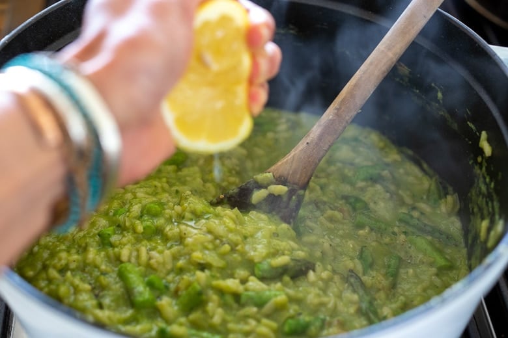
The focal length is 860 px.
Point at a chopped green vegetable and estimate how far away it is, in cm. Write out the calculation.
Position in the image: (426, 228)
Endpoints: (398, 216), (456, 243)
Size in pixels = sqrt((456 - 398)**2 + (243 - 216)**2) = 64 px
Real size ~ 4.1 cm
Distance from the camera = focal length * real size / size in pixels = 860 * 4.1 / 64 = 55.1 cm
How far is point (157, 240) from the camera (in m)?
0.486
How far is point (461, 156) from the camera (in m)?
0.548
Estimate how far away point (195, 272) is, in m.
0.464
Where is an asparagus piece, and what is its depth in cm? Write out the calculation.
Position in the image: (282, 270)
Endpoints: (254, 272), (314, 266)
Size in pixels = sqrt((314 - 254)**2 + (272 - 266)**2) = 60 px
Real size ~ 3.4 cm
Distance from the camera = focal length * real size / size in pixels = 860 * 3.4 / 60 = 48.7 cm
